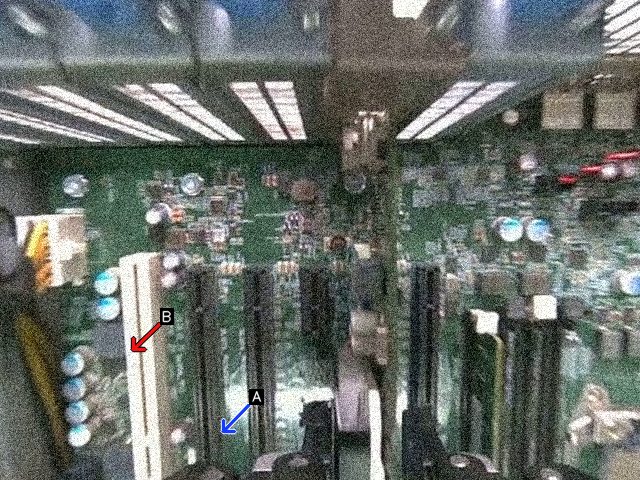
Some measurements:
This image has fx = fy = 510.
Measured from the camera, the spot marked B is 18 centimetres away.
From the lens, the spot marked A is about 19 centimetres away.
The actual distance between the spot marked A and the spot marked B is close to 5 centimetres.
